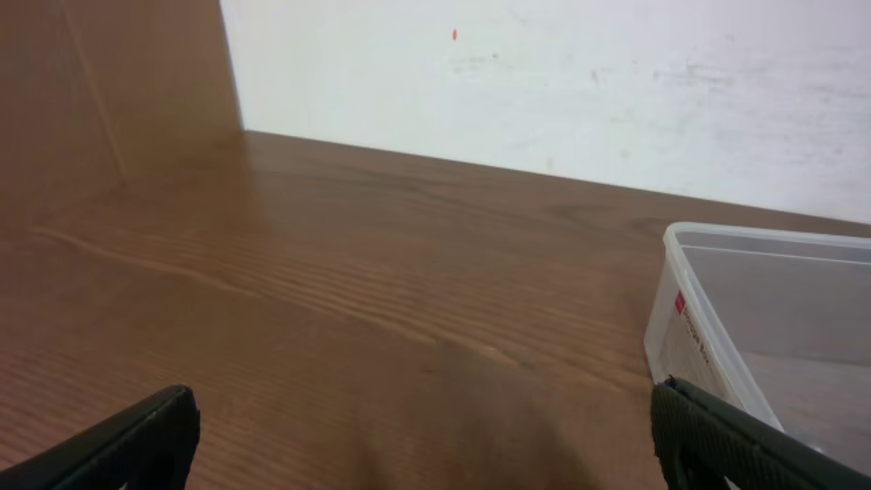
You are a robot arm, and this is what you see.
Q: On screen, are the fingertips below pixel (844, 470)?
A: no
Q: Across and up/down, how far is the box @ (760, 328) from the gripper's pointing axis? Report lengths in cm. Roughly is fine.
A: 25 cm to the right, 13 cm down
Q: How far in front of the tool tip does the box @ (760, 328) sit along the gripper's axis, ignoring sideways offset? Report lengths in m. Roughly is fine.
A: 0.20 m
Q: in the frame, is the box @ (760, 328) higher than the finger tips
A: yes
